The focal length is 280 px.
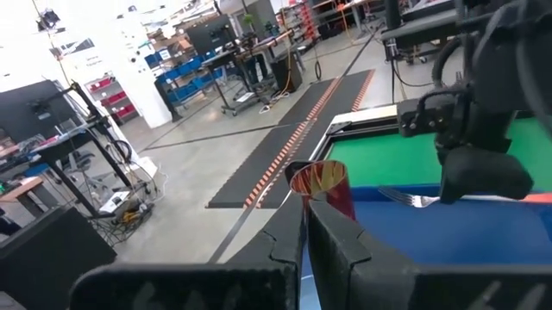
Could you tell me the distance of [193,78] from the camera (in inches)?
215.15

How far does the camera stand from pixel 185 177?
3.37 m

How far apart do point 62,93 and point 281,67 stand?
296.7 centimetres

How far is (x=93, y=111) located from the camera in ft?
10.01

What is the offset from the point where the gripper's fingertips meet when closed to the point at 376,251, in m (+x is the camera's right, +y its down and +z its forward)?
(0.012, 0.002, -0.047)

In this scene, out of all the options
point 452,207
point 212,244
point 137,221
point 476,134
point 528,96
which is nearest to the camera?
point 528,96

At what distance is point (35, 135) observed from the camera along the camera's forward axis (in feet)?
9.10

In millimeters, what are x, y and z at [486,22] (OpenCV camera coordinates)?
(170, -110, 225)

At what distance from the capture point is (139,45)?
538.0cm

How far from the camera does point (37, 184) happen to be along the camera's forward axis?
238.5cm

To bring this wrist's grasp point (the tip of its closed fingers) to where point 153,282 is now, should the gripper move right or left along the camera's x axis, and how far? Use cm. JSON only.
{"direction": "left", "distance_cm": 2.6}

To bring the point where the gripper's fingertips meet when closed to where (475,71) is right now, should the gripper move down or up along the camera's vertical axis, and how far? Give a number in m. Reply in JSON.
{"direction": "up", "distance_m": 0.086}

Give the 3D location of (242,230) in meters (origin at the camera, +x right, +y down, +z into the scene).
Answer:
(-0.264, 0.539, 2.072)

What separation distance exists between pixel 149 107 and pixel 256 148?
11.058 feet

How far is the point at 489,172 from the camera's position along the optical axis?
0.24 meters

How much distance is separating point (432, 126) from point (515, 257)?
0.618ft

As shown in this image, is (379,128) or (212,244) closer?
(379,128)

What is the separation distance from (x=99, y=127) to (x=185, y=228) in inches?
66.68

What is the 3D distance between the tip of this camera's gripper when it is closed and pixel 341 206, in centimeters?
33.1

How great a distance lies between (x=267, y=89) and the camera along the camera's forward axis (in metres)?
4.93

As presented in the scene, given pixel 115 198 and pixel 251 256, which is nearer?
pixel 251 256

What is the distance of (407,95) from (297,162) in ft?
8.52

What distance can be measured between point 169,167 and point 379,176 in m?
3.78

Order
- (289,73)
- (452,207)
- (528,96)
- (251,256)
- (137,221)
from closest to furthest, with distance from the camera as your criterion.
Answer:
(251,256) < (528,96) < (452,207) < (137,221) < (289,73)

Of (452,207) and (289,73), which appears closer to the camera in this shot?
(452,207)

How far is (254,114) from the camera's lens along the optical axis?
14.493 feet

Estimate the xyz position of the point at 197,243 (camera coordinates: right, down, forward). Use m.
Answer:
(-0.632, 0.665, 2.164)
